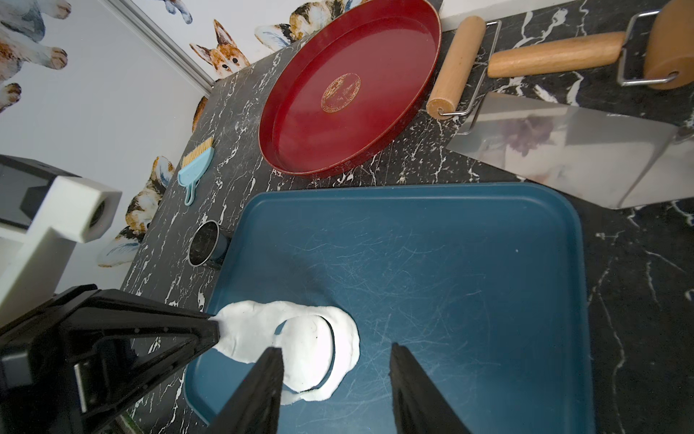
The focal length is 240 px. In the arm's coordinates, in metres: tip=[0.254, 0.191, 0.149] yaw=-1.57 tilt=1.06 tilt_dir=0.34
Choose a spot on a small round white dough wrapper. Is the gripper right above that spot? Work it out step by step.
Small round white dough wrapper: pixel (304, 339)
Spot straight below the gripper: (420, 360)
Error right in the image ≈ -0.105 m
Error up in the image ≈ 0.017 m
Image right, in the arm's axes = (cos(yaw), sin(yaw)) = (cos(-1.57), sin(-1.57)) = (0.001, -1.000)
Image up, in the arm's axes = (-sin(yaw), cos(yaw)) = (1.000, 0.001)
Move = error right · image right + error up · image up = -0.105 · (0.001, -1.000) + 0.017 · (1.000, 0.001) = (0.017, 0.105) m
Target = tip + move = (0.254, 0.191) + (0.017, 0.105) = (0.271, 0.296) m
Distance to move = √(0.017² + 0.105²) = 0.106 m
Lined up (within 0.02 m)? 0.106 ≥ 0.02, so no
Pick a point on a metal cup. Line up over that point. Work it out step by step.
Metal cup: pixel (210, 241)
Spot straight below the gripper: (420, 360)
Error right in the image ≈ -0.294 m
Error up in the image ≈ 0.152 m
Image right, in the arm's axes = (cos(yaw), sin(yaw)) = (cos(-1.57), sin(-1.57)) = (0.001, -1.000)
Image up, in the arm's axes = (-sin(yaw), cos(yaw)) = (1.000, 0.001)
Move = error right · image right + error up · image up = -0.294 · (0.001, -1.000) + 0.152 · (1.000, 0.001) = (0.152, 0.294) m
Target = tip + move = (0.254, 0.191) + (0.152, 0.294) = (0.406, 0.485) m
Distance to move = √(0.152² + 0.294²) = 0.331 m
Lined up before moving (within 0.02 m)? 0.331 ≥ 0.02, so no
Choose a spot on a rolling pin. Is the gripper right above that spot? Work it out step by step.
Rolling pin: pixel (586, 51)
Spot straight below the gripper: (420, 360)
Error right in the image ≈ 0.172 m
Error up in the image ≈ 0.208 m
Image right, in the arm's axes = (cos(yaw), sin(yaw)) = (cos(-1.57), sin(-1.57)) = (0.001, -1.000)
Image up, in the arm's axes = (-sin(yaw), cos(yaw)) = (1.000, 0.001)
Move = error right · image right + error up · image up = 0.172 · (0.001, -1.000) + 0.208 · (1.000, 0.001) = (0.208, -0.172) m
Target = tip + move = (0.254, 0.191) + (0.208, -0.172) = (0.462, 0.019) m
Distance to move = √(0.208² + (-0.172)²) = 0.270 m
Lined up (within 0.02 m)? 0.270 ≥ 0.02, so no
